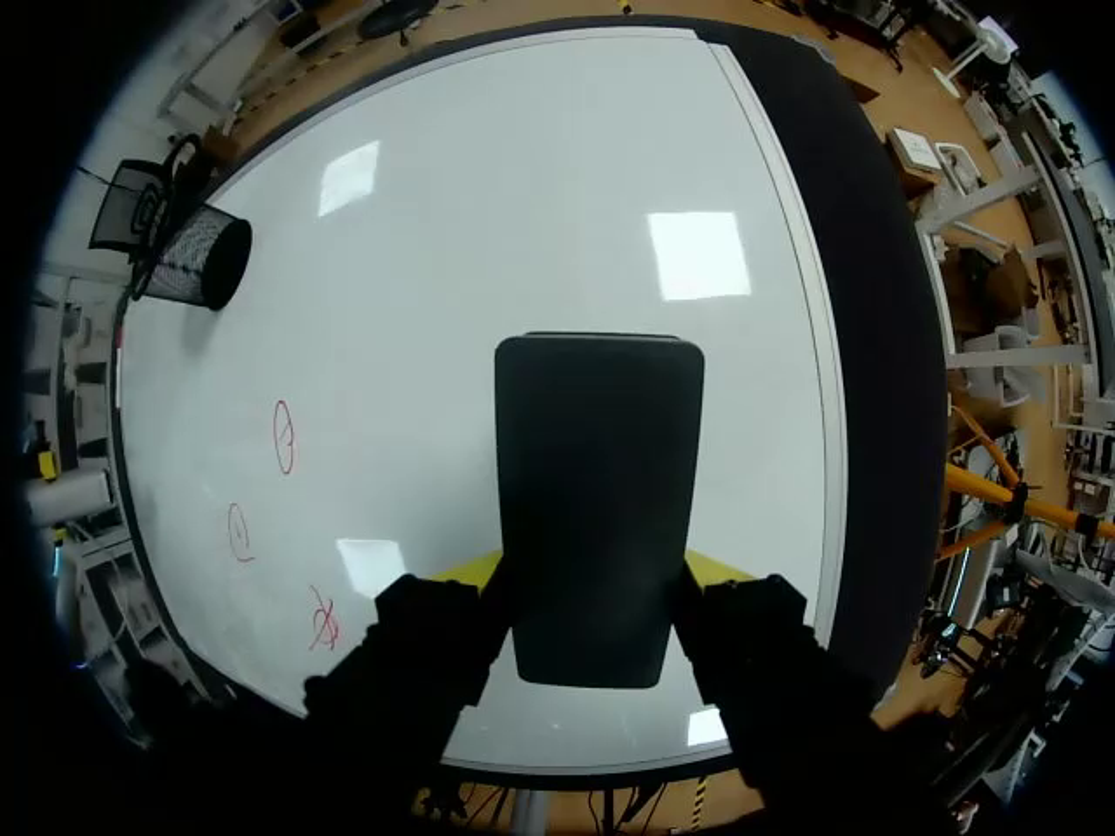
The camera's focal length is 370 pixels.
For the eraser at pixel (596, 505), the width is 2.0 inches.
